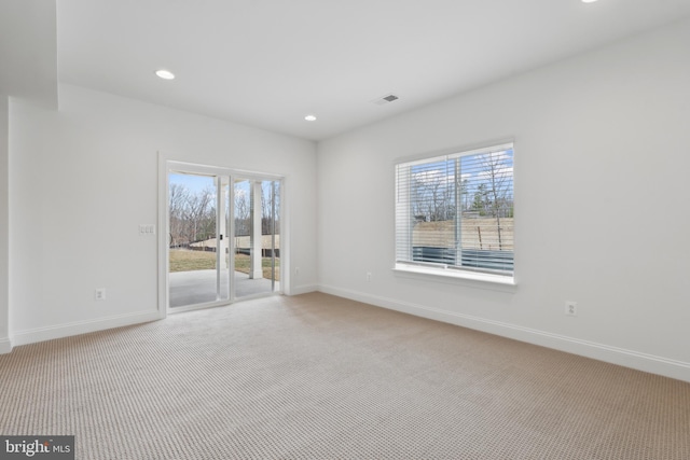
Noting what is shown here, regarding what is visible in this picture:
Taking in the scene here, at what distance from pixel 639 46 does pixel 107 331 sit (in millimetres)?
5839

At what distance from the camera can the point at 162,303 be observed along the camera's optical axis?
13.4 ft

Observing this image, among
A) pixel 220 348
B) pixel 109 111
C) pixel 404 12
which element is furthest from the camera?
pixel 109 111

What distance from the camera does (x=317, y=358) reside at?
2848 millimetres

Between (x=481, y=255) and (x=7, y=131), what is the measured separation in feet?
16.2

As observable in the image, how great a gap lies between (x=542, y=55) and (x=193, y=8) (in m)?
2.97

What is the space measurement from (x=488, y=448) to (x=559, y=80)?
3171 mm

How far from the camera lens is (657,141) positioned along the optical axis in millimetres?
2525

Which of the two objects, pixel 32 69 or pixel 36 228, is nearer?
pixel 32 69

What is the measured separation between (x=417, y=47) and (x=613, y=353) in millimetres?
3146

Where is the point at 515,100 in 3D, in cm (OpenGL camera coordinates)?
(178, 135, -330)

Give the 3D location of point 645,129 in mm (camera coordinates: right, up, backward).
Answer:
(2445, 816, -2580)

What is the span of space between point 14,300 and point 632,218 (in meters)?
5.74

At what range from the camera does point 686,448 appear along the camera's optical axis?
167 cm

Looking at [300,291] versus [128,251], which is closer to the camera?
[128,251]

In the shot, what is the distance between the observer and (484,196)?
363 cm

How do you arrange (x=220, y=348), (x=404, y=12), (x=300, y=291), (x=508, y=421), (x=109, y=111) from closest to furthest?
1. (x=508, y=421)
2. (x=404, y=12)
3. (x=220, y=348)
4. (x=109, y=111)
5. (x=300, y=291)

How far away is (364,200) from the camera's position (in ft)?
16.2

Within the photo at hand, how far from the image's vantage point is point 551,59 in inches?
117

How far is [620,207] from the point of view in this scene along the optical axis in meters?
2.69

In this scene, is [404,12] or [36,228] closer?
[404,12]

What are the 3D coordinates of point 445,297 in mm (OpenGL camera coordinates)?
(1241, -836, -3902)

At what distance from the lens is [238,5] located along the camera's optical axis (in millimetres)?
2266
